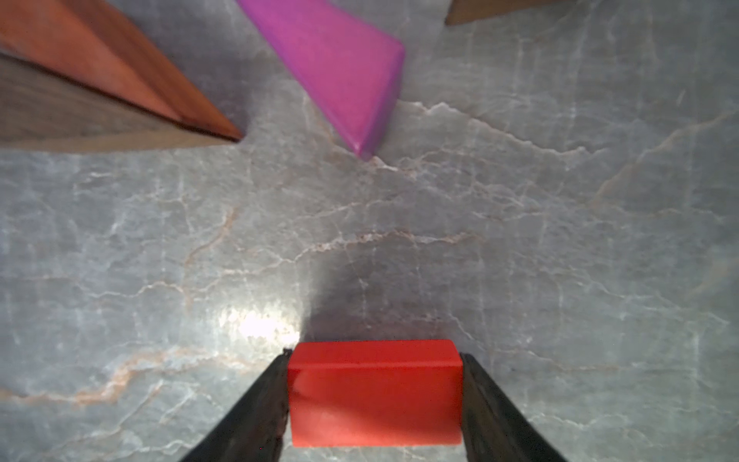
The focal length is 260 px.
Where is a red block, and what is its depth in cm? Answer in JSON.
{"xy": [373, 393], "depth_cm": 8.6}
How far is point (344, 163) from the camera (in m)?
0.092
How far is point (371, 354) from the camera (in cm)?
9.0
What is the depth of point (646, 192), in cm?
8.9
